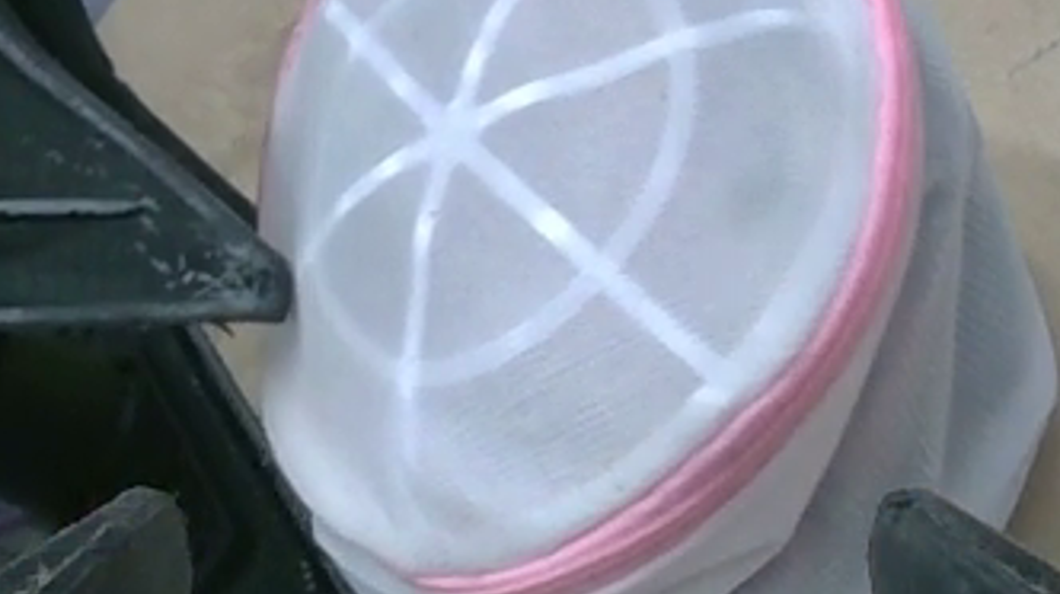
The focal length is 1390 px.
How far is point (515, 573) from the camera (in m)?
0.229
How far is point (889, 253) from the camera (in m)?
0.214
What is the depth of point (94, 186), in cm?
26.9
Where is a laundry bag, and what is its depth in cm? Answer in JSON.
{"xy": [662, 327], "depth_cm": 21.7}
